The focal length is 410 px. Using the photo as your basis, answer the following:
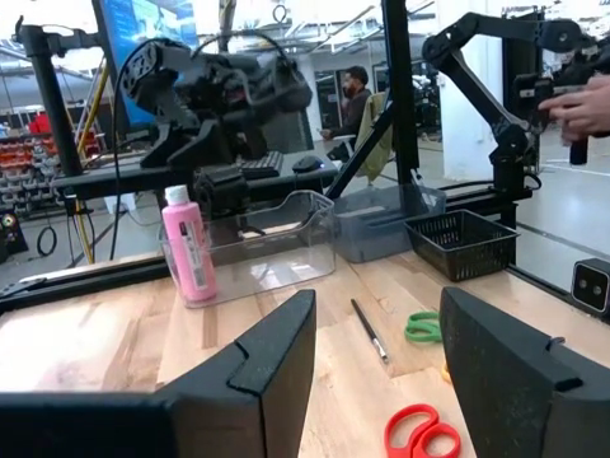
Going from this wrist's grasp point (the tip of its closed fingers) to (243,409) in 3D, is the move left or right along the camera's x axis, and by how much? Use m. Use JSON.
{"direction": "left", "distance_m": 0.028}

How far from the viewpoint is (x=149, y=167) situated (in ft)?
1.78

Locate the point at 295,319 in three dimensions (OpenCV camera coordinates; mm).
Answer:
(-2, 19, 86)

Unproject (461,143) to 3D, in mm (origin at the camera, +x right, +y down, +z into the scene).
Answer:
(1493, -815, 3798)

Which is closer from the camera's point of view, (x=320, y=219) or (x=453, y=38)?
(x=320, y=219)

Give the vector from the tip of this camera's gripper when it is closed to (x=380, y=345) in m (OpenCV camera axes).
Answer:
(0.059, 0.101, 0.312)

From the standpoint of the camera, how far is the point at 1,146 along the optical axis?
409.5cm

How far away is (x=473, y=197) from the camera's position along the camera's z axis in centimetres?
84.9

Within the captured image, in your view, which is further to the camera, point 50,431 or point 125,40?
point 125,40

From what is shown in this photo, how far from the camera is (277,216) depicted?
0.72 m

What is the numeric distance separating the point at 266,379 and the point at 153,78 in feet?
2.50

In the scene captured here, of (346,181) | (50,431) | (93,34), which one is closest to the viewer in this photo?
(50,431)

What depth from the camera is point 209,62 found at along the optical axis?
54.7 cm

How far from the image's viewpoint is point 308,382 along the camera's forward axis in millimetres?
94

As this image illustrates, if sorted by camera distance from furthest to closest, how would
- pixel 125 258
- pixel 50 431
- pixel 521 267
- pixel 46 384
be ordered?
pixel 125 258 > pixel 521 267 > pixel 46 384 > pixel 50 431

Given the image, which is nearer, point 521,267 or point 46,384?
point 46,384

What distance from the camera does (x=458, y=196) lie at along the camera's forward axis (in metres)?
0.87

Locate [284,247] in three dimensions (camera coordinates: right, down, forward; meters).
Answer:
(-0.030, 0.027, 0.615)

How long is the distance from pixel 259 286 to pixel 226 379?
1.839 feet

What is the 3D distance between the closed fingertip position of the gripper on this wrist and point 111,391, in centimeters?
41.7

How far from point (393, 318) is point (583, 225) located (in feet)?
8.93

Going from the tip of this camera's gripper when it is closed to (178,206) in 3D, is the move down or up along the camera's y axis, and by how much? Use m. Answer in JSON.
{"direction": "up", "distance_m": 0.050}

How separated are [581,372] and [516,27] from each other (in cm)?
86.7

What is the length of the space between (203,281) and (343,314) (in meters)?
0.21

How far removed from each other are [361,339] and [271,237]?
0.22m

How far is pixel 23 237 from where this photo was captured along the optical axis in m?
4.14

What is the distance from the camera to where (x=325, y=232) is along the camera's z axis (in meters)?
0.63
